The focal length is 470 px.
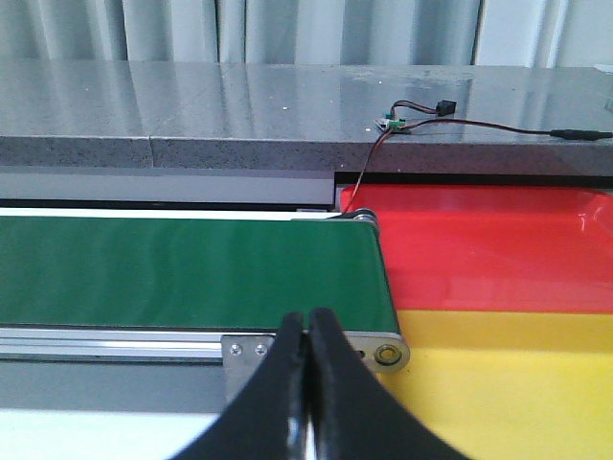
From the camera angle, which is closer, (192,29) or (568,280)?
(568,280)

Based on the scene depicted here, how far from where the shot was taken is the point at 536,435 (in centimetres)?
30.0

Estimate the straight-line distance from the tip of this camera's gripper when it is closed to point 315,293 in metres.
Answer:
0.212

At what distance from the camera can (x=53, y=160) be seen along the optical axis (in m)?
0.582

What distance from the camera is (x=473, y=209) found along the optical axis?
0.586 meters

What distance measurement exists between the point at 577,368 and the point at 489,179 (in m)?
0.282

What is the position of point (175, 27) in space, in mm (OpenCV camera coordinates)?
(-301, -433, 1062)

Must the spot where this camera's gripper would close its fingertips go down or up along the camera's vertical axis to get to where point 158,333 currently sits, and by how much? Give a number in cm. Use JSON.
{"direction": "down", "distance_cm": 4.0}

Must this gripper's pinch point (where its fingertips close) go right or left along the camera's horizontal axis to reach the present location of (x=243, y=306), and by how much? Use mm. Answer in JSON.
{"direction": "left", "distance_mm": 45}

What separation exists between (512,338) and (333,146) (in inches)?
11.53

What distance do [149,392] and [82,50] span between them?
1030 millimetres

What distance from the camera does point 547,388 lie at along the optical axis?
33.5 centimetres

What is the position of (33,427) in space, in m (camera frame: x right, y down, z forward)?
(-0.183, 0.138, 0.313)

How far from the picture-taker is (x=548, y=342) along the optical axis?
1.206 feet

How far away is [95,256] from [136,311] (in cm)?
8.7

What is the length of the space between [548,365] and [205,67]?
2.955 feet

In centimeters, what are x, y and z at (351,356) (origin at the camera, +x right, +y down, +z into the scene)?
(0.8, 2.6, 9.0)

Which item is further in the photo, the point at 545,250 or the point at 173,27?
the point at 173,27

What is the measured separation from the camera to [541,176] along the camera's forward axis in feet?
1.886

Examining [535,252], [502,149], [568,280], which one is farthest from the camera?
[502,149]

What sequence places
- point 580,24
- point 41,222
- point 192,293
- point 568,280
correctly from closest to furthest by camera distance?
1. point 192,293
2. point 41,222
3. point 568,280
4. point 580,24

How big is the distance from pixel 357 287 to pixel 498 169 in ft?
1.027

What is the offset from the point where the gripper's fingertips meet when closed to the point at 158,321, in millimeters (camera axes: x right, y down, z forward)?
(-97, 33, 184)

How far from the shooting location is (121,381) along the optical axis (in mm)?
315

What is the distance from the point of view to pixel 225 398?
318mm

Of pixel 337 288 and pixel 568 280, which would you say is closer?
pixel 337 288

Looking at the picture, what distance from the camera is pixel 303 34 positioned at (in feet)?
3.603
